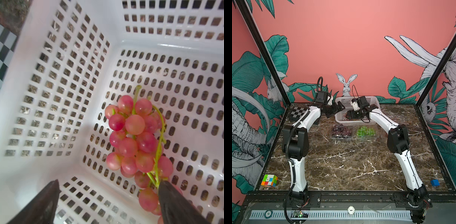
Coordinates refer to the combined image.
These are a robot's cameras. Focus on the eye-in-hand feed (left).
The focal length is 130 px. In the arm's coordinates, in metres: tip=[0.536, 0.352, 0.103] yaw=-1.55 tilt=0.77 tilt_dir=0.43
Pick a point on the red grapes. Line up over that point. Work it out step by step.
Red grapes: at (135, 139)
Going straight down, the gripper lands at: (128, 170)
Gap right in the image ~ 0.017 m
Gap up in the image ~ 0.035 m
Image right, in the arm's axes = (cos(yaw), sin(yaw)) = (cos(-1.55), sin(-1.55)) = (0.021, -1.000)
Image up, in the arm's axes = (-sin(yaw), cos(yaw)) = (1.000, 0.021)
Move = gap right * image right + gap up * image up = 0.017 * (0.021, -1.000) + 0.035 * (1.000, 0.021) = (0.035, -0.016) m
Target = tip + move = (0.536, 0.352) + (0.035, -0.016) = (0.571, 0.336) m
Length of the move = sqrt(0.035**2 + (-0.016)**2) = 0.038 m
Lined up before moving (within 0.02 m)? 0.038 >= 0.02, so no
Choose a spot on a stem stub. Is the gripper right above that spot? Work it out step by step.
Stem stub: at (137, 89)
Going straight down, the gripper lands at: (128, 170)
Gap right in the image ~ 0.018 m
Gap up in the image ~ 0.097 m
Image right, in the arm's axes = (cos(yaw), sin(yaw)) = (cos(-1.55), sin(-1.55)) = (0.021, -1.000)
Image up, in the arm's axes = (-sin(yaw), cos(yaw)) = (1.000, 0.021)
Move = gap right * image right + gap up * image up = 0.018 * (0.021, -1.000) + 0.097 * (1.000, 0.021) = (0.097, -0.016) m
Target = tip + move = (0.536, 0.352) + (0.097, -0.016) = (0.633, 0.336) m
Length of the move = sqrt(0.097**2 + (-0.016)**2) = 0.098 m
Lined up (within 0.02 m)? 0.098 >= 0.02, so no
